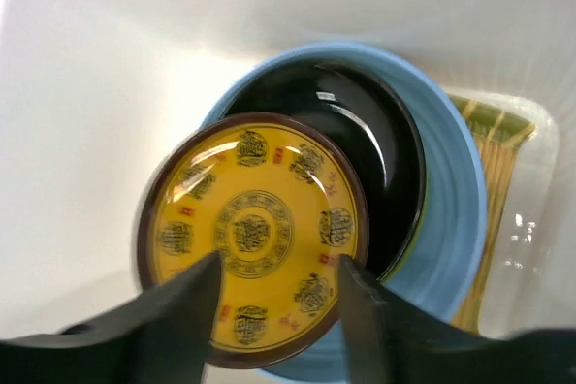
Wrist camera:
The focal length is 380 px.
Question: how much left or right till im lined up with the yellow patterned plate @ <257, 189>
Give it in inches.
Answer: Left: 0.6 in

Question: How far does the yellow patterned plate @ <257, 189> lie from the point of view of this shot (inches)?
Answer: About 7.9 in

